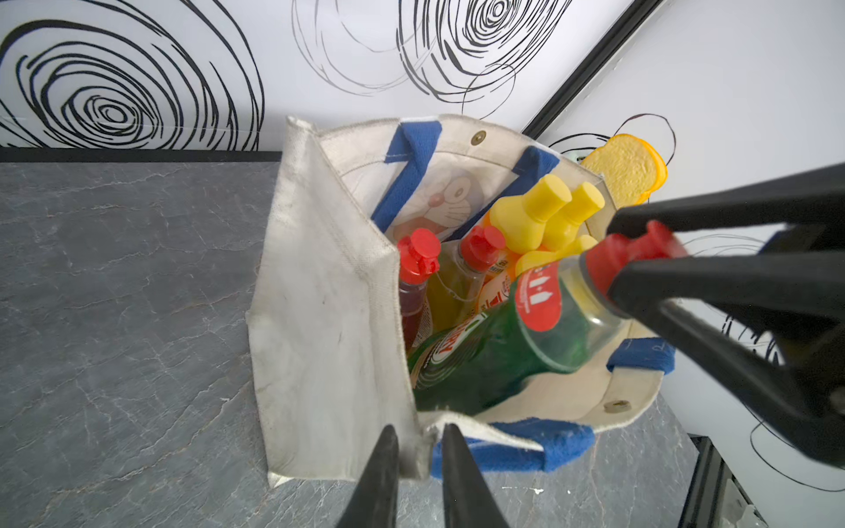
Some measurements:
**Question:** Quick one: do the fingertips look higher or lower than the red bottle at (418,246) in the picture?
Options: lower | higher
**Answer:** lower

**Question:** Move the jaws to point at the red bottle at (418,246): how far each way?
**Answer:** 0.0 cm to the left, then 1.6 cm up

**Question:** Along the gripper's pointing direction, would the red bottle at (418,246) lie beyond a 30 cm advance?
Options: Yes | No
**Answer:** No

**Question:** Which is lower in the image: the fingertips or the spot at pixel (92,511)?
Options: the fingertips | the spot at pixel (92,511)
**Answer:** the spot at pixel (92,511)

